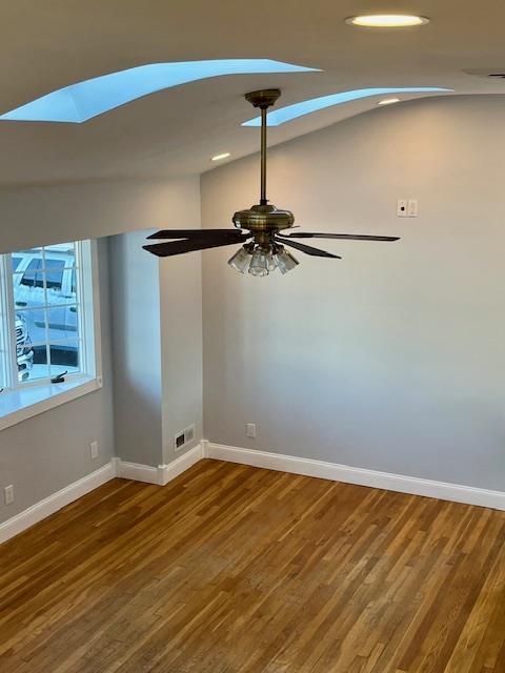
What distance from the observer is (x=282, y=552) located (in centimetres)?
496

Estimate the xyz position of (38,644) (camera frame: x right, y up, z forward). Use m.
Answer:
(-1.08, -1.56, 4.03)

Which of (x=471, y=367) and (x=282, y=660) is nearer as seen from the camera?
(x=282, y=660)

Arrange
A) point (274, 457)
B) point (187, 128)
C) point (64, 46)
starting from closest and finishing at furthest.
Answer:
point (64, 46), point (187, 128), point (274, 457)

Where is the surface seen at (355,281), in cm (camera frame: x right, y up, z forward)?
(72, 39, 561)

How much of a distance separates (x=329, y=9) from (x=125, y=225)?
12.2ft

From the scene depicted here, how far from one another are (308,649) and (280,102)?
2.67 m

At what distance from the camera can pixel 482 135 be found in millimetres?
5074

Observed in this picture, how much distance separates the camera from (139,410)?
19.4 feet

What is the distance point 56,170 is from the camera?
4.04 meters

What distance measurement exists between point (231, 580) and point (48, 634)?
42.3 inches

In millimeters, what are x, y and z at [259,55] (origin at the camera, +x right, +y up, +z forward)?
(21, 844, 2391)

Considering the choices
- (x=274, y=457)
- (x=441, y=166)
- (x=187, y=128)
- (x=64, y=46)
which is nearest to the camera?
(x=64, y=46)

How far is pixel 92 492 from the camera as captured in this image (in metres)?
5.80

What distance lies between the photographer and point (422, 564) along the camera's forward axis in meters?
4.82

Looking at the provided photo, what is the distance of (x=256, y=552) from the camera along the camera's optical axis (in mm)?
4965

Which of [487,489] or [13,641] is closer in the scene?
[13,641]

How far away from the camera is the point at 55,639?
13.3 ft

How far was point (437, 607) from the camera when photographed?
4.36 metres

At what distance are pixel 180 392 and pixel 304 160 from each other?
195 centimetres

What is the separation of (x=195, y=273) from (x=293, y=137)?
50.2 inches

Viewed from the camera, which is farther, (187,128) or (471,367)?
(471,367)

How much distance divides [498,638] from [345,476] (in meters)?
2.04
